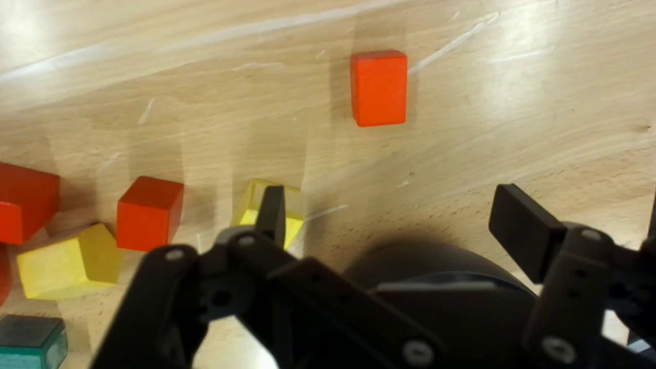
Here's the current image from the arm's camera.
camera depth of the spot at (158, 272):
97 mm
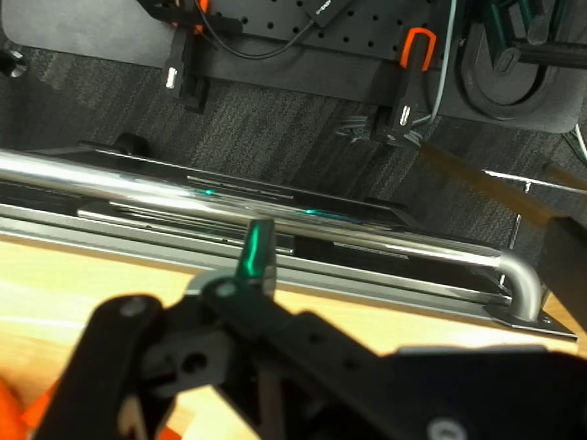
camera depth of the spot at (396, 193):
1304 mm
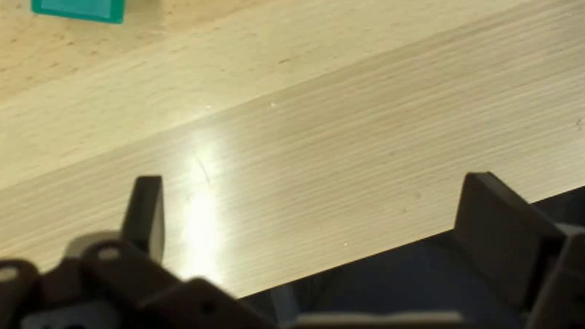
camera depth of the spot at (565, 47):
279 mm
